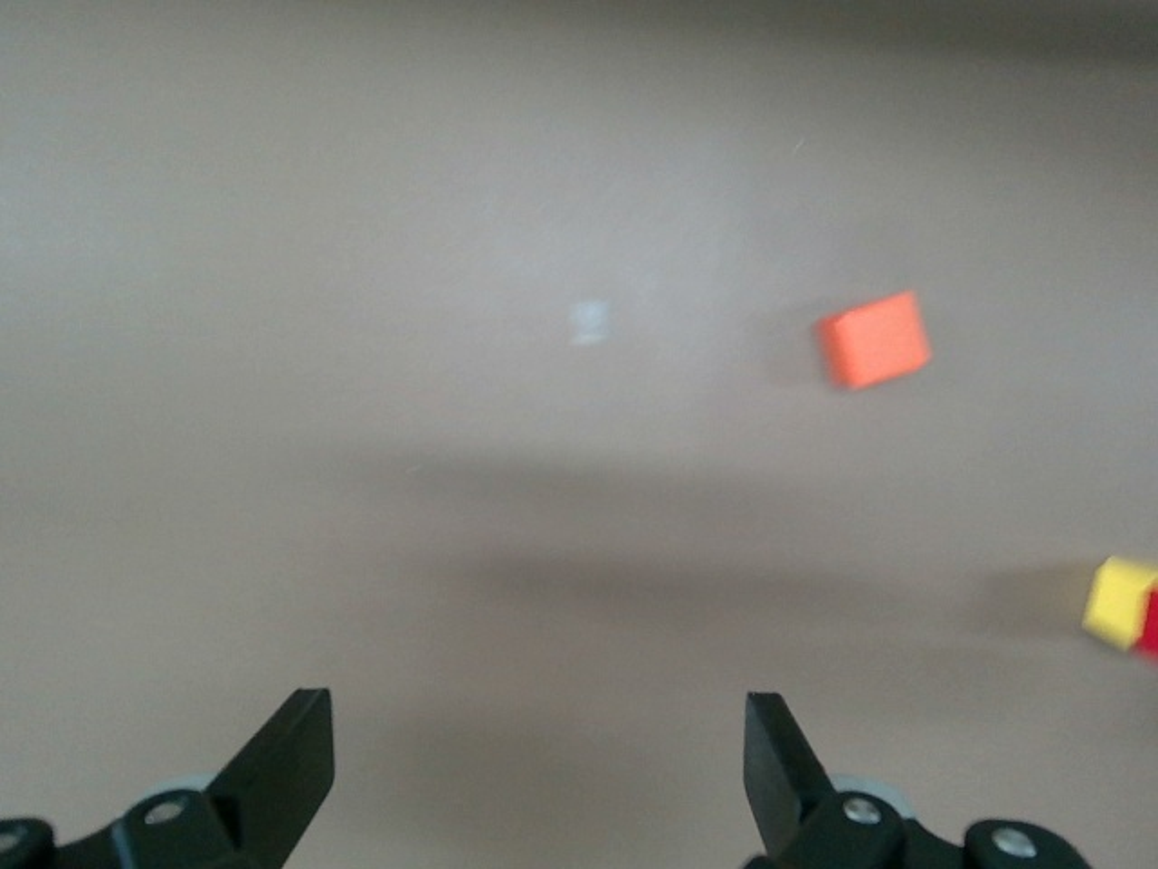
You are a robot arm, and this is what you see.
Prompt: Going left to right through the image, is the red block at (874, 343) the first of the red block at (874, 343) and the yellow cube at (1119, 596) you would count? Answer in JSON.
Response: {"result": "yes"}

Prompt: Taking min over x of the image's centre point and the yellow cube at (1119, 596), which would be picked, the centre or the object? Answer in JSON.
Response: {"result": "the centre"}

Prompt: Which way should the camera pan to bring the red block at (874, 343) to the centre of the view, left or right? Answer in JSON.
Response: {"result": "right"}

